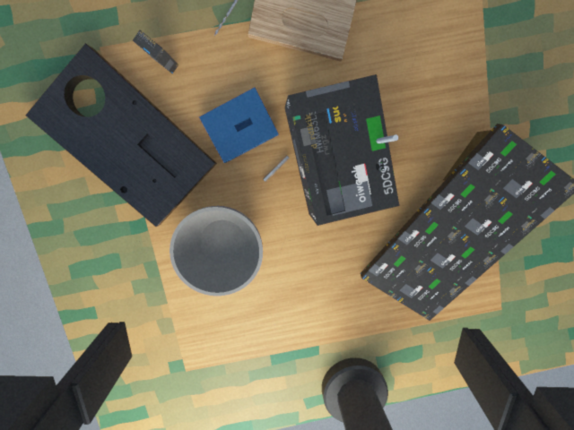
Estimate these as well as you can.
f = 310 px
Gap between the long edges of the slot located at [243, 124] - 0.008 m
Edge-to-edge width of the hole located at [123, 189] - 0.008 m
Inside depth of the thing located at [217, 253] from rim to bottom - 0.047 m
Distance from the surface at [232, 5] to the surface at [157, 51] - 0.109 m
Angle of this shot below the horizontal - 80 deg
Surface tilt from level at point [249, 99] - 0 deg
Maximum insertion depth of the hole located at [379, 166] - 0.004 m
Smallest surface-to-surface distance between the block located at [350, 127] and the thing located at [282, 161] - 0.008 m
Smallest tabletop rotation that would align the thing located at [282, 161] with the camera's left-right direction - 45 deg
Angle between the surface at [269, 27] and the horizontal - 0 deg
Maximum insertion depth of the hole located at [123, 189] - 0.007 m
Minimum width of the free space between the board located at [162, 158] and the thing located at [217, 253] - 0.024 m
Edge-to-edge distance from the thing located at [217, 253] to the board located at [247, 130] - 0.051 m
